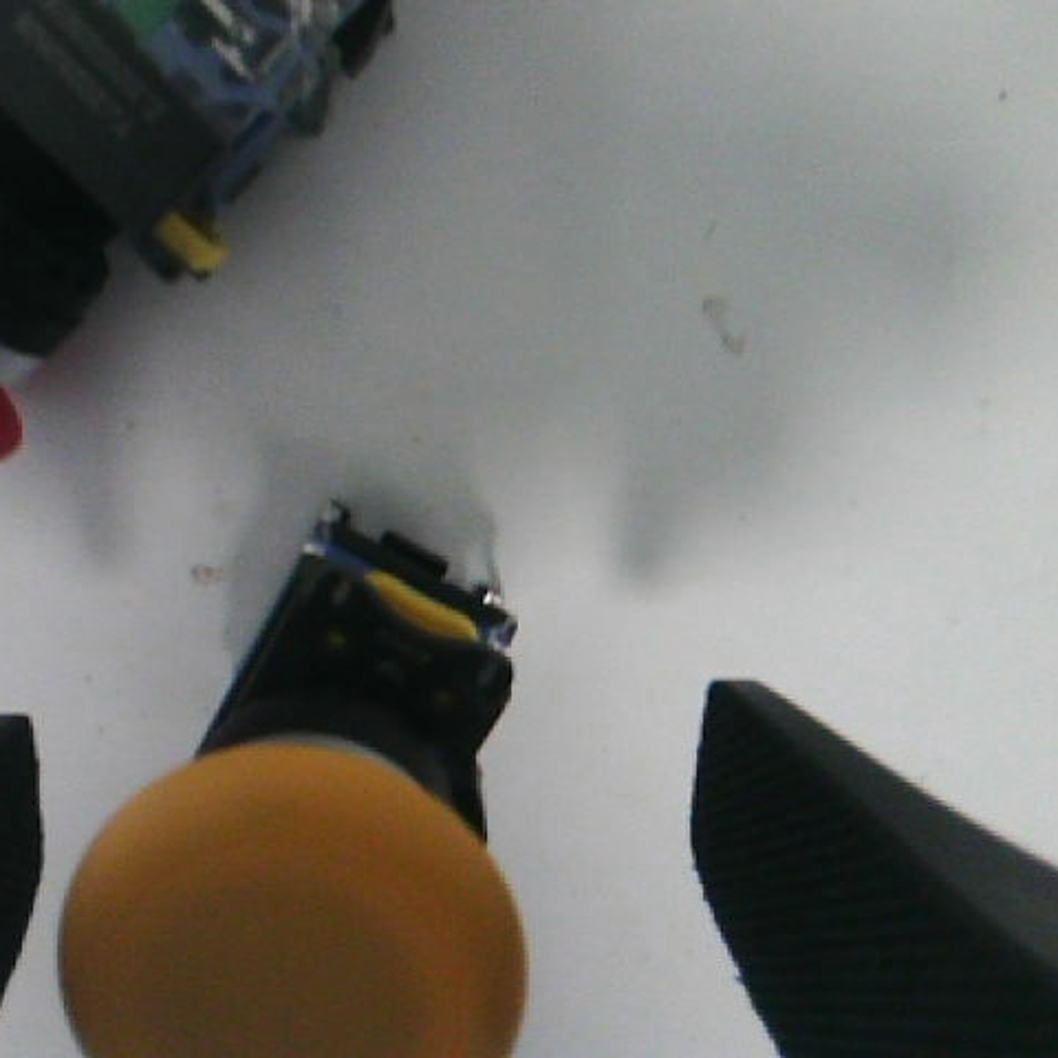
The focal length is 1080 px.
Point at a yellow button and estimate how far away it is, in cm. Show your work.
Position in the image: (283, 902)
Endpoints: (69, 900), (512, 900)
Apparent size = 512 - 69 = 443 px
Physical size ≈ 3.6 cm
Depth = focal length * physical size / apparent size = 1080 * 3.6 / 443 = 8.8 cm
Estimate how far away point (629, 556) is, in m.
0.162
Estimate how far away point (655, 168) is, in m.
0.148
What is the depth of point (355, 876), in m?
0.084
